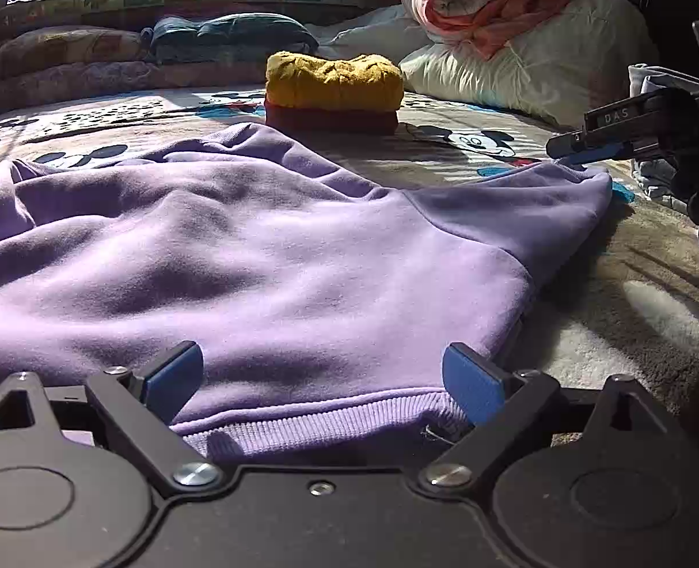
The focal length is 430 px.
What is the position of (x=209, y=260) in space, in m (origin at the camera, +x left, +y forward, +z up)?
(0.078, 0.232, 0.013)

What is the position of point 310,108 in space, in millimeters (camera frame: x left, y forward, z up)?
(53, 563, 244)

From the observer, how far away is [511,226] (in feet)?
0.97

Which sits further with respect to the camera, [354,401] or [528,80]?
[528,80]

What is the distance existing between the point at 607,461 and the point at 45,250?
293mm

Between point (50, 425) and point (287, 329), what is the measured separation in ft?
0.45

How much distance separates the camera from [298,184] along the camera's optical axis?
336 mm

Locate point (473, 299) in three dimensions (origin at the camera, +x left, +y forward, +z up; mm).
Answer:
(-67, 226, -9)

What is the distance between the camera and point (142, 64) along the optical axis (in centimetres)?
111.7

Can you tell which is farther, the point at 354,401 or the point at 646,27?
the point at 646,27

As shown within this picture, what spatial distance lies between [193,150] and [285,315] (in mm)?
300

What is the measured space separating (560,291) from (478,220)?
82 millimetres

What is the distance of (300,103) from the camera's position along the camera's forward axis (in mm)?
552

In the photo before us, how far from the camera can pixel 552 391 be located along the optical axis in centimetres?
8.8

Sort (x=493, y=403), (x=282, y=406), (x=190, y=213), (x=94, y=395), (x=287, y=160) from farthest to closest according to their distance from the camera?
(x=287, y=160), (x=190, y=213), (x=282, y=406), (x=493, y=403), (x=94, y=395)

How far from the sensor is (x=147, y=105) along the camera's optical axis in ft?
2.86

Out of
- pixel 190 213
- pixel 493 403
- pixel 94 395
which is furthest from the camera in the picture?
pixel 190 213

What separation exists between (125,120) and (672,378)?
845 millimetres

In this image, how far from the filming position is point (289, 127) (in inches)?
22.74

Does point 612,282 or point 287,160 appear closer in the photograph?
point 612,282

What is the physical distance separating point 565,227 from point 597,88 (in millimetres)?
671

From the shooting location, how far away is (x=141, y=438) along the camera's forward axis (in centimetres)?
6.8

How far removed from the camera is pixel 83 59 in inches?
42.37
